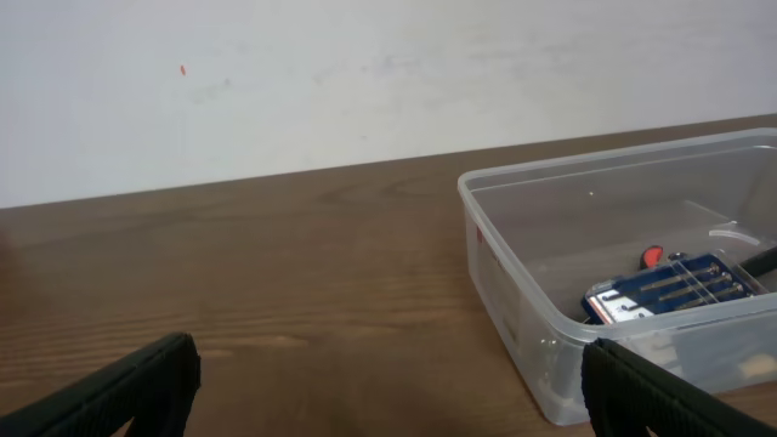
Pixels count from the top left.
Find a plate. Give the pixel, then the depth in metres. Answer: Not in view.
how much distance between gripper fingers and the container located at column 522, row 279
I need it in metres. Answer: 0.142 m.
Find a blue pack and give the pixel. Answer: column 668, row 289
